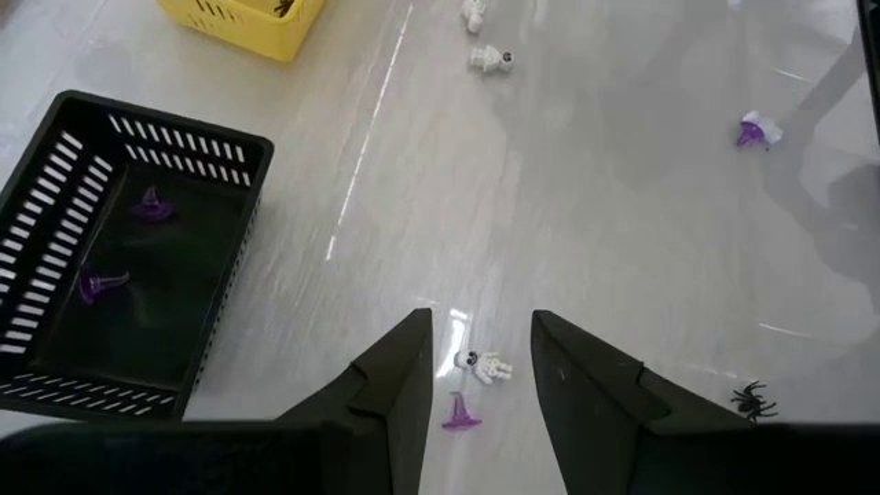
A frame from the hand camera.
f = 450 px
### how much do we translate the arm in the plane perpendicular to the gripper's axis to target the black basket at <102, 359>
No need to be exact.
left by 20 centimeters, down by 8 centimeters

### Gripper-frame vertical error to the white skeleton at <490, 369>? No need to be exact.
down by 11 centimeters

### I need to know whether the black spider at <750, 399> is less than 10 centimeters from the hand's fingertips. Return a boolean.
false

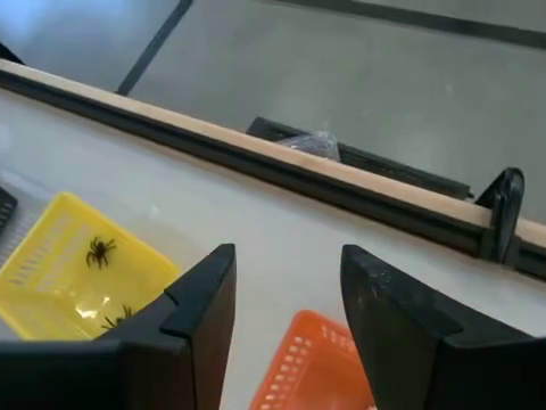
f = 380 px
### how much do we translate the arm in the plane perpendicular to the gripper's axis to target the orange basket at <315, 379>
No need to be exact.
right by 3 centimeters, down by 17 centimeters

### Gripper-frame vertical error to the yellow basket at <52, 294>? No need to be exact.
down by 15 centimeters

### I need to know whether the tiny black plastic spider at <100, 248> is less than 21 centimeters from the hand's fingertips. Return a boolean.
false

